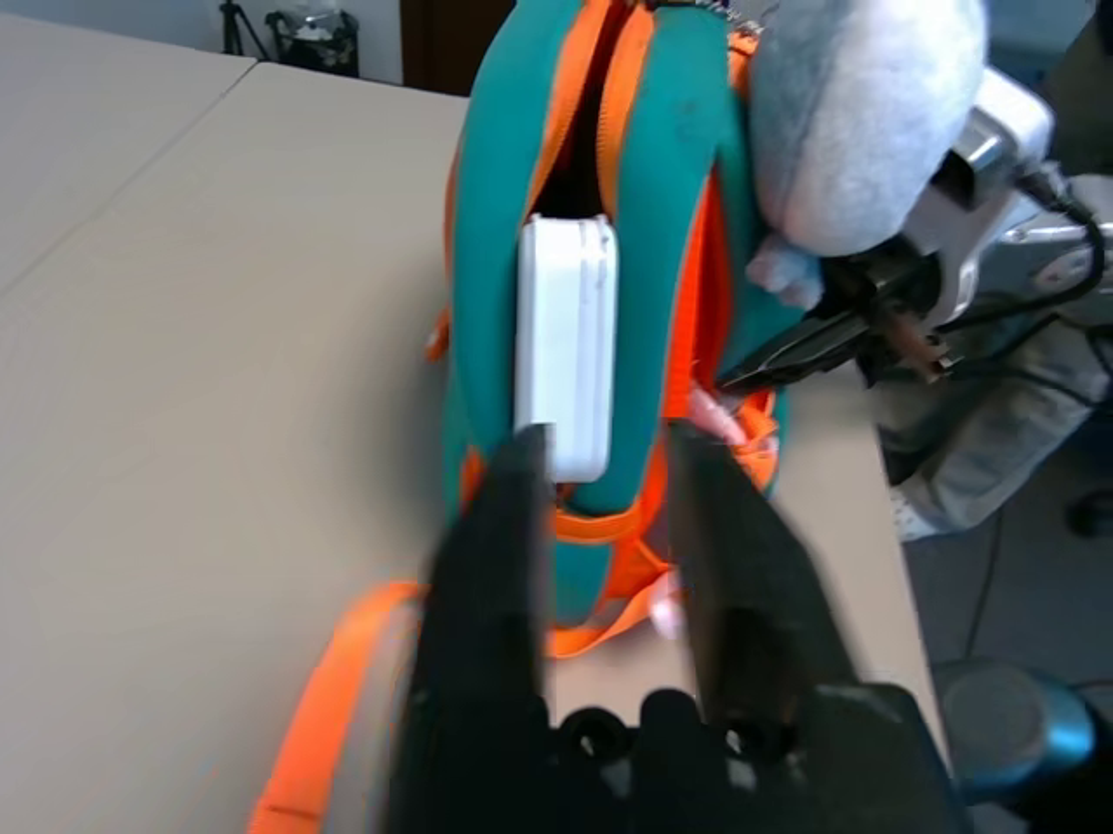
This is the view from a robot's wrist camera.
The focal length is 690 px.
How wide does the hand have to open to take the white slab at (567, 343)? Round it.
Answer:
About 3 cm.
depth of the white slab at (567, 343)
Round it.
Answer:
It's 22 cm away.
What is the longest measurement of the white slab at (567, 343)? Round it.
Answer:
Roughly 9 cm.
